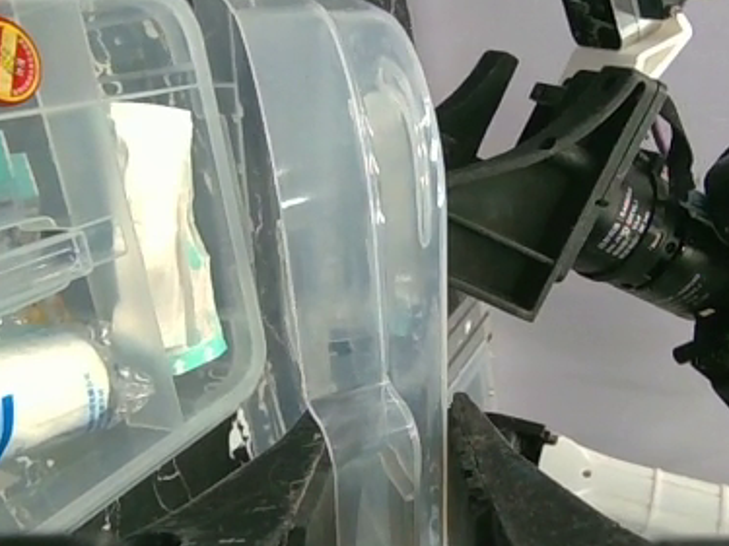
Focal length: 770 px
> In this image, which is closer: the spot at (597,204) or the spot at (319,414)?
That's the spot at (319,414).
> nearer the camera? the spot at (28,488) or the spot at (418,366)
Going with the spot at (418,366).
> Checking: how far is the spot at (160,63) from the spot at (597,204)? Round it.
They're about 17 cm apart.
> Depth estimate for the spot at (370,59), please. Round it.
That's 12 cm.
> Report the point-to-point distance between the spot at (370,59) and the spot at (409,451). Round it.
Around 6 cm, point to point.
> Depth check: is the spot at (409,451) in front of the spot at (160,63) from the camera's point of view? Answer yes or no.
yes
